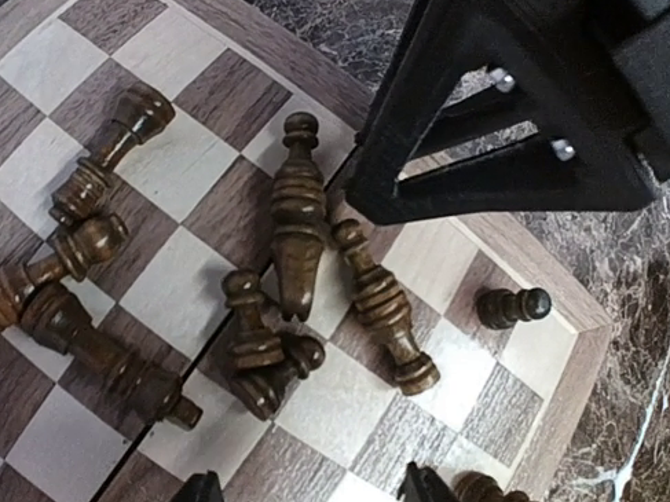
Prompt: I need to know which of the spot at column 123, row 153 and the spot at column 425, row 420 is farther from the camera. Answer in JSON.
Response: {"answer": "spot at column 425, row 420"}

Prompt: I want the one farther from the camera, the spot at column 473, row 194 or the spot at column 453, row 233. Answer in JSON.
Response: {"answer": "spot at column 453, row 233"}

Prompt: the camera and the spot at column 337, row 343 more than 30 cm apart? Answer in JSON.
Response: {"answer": false}

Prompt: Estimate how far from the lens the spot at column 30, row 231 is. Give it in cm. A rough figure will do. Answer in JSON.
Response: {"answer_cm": 12}

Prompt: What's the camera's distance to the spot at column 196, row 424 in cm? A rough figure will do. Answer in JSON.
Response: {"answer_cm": 12}

